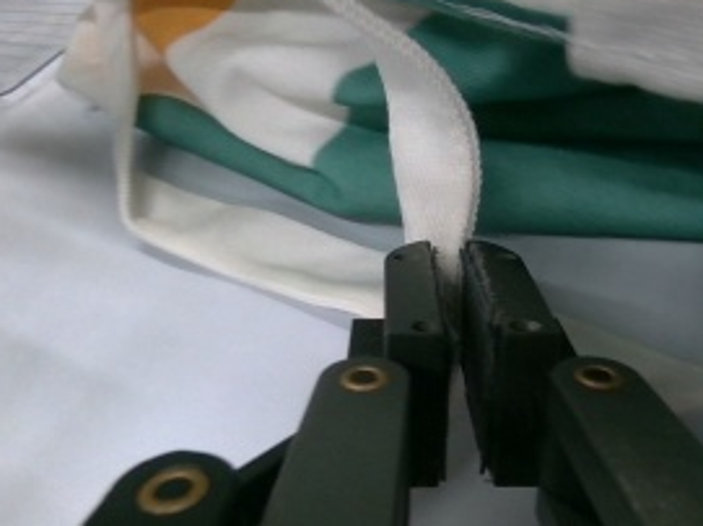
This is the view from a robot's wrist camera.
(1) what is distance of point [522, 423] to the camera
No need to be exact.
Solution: I'd estimate 79 mm.
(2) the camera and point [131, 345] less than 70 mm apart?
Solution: Nope.
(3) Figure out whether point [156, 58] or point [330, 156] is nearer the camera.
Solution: Point [330, 156] sits closer.
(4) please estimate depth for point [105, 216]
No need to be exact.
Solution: Estimated at 206 mm.
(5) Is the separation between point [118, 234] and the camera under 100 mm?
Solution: Nope.
